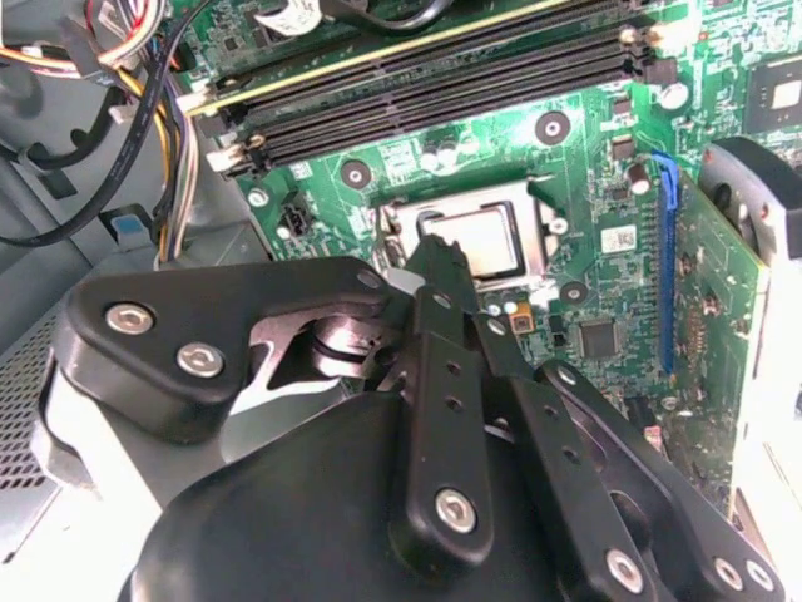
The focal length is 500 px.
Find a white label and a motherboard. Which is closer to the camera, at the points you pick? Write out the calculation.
White label: at (617, 238), depth ≈ 19.9 cm
Motherboard: at (535, 134), depth ≈ 17.8 cm
Compare the depths: 17.8 < 19.9
Closer to the camera: motherboard
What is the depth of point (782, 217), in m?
0.12
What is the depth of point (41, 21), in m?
0.18
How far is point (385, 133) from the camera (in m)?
0.18
